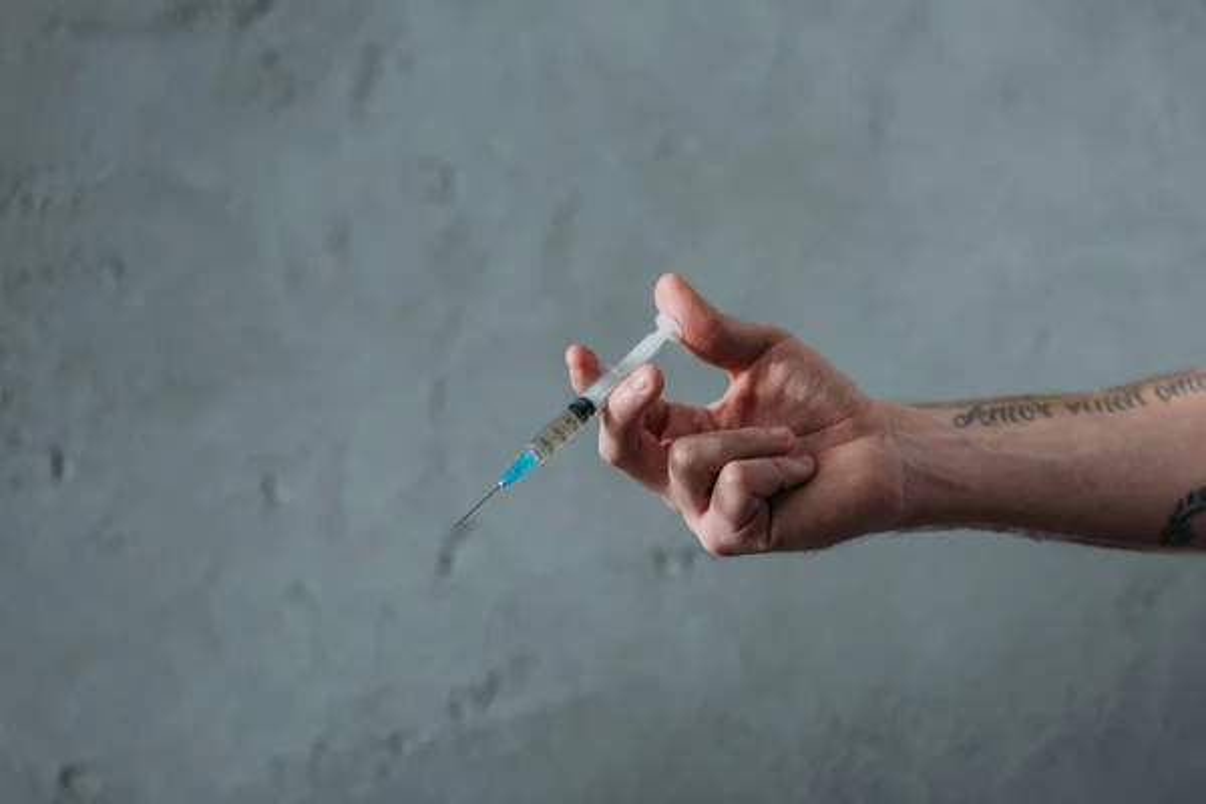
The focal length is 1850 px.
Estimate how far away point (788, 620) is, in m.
1.147
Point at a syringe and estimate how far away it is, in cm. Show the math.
Pixel: (581, 409)
Edges: (453, 529), (676, 322)
Span in the image = sqrt((676 - 453)**2 + (529 - 322)**2) = 304 px
Real span ~ 13.5 cm
Depth = focal length * real span / span in the image = 1850 * 13.5 / 304 = 82.2 cm
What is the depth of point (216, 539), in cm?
102.2
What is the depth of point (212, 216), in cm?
100.2
